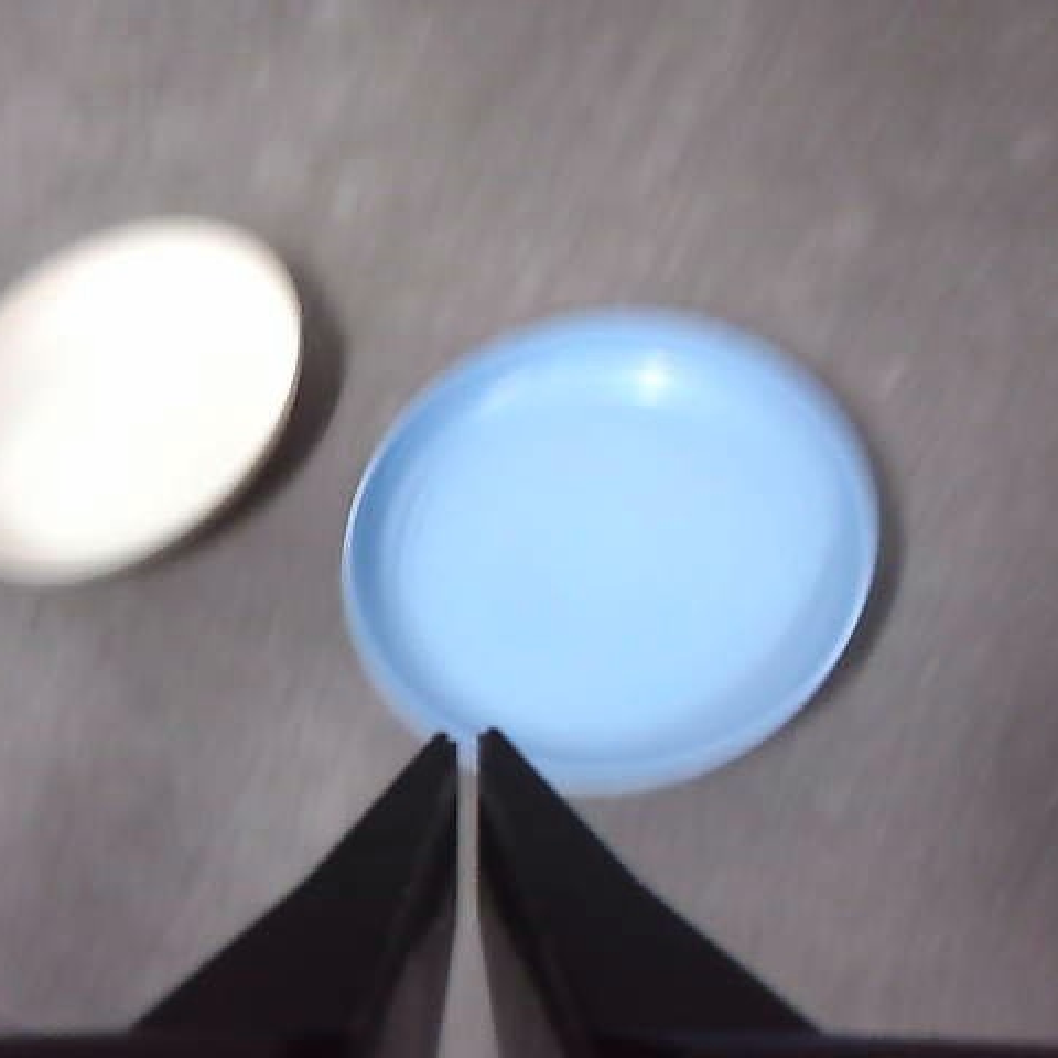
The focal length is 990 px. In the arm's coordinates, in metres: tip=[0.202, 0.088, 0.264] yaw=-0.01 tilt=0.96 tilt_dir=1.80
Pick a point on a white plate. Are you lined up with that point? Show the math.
White plate: at (113, 395)
Where the gripper would land, going straight down: (695, 1000)
Offset right in the image ≈ -0.255 m
Offset up in the image ≈ 0.278 m
Image right, in the arm's axes = (cos(yaw), sin(yaw)) = (cos(-0.01), sin(-0.01)) = (1.000, -0.010)
Image up, in the arm's axes = (-sin(yaw), cos(yaw)) = (0.010, 1.000)
Move = offset right * image right + offset up * image up = -0.255 * (1.000, -0.010) + 0.278 * (0.010, 1.000) = (-0.252, 0.281) m
Target = tip + move = (0.202, 0.088) + (-0.252, 0.281) = (-0.050, 0.369) m
Distance to move = sqrt((-0.252)^2 + 0.281^2) = 0.377 m
Lined up (within 0.02 m)? 0.377 >= 0.02, so no
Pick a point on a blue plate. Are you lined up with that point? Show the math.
Blue plate: at (613, 541)
Where the gripper would land, going straight down: (695, 1000)
Offset right in the image ≈ -0.013 m
Offset up in the image ≈ 0.166 m
Image right, in the arm's axes = (cos(yaw), sin(yaw)) = (cos(-0.01), sin(-0.01)) = (1.000, -0.010)
Image up, in the arm's axes = (-sin(yaw), cos(yaw)) = (0.010, 1.000)
Move = offset right * image right + offset up * image up = -0.013 * (1.000, -0.010) + 0.166 * (0.010, 1.000) = (-0.011, 0.166) m
Target = tip + move = (0.202, 0.088) + (-0.011, 0.166) = (0.191, 0.254) m
Distance to move = sqrt((-0.011)^2 + 0.166^2) = 0.166 m
Lined up (within 0.02 m)? 0.166 >= 0.02, so no
